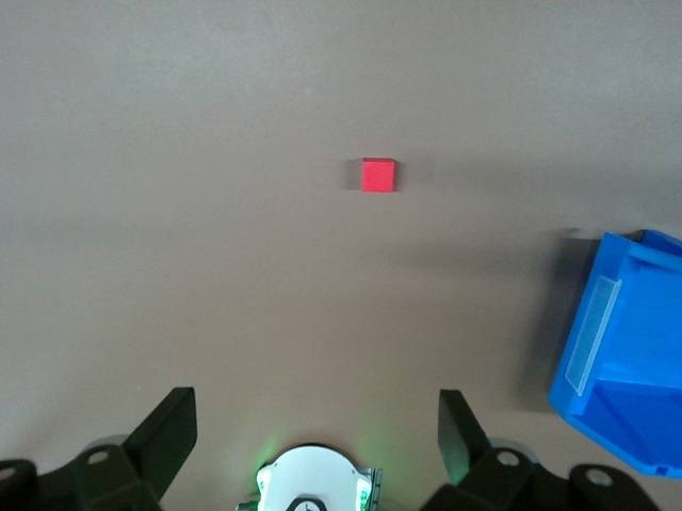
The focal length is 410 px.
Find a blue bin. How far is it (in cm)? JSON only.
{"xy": [616, 388], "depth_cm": 54.8}
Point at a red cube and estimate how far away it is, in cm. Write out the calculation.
Position in the image: (377, 169)
Edges: (377, 192), (379, 159)
Span in pixels = √((379 − 377)² + (192 − 159)²) = 33 px
Physical span ≈ 3.8 cm
Depth = focal length × physical span ÷ span in pixels = 410 × 3.8 ÷ 33 = 47.2 cm
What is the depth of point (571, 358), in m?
0.52
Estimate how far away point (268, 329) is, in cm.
57.9
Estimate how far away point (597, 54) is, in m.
0.43
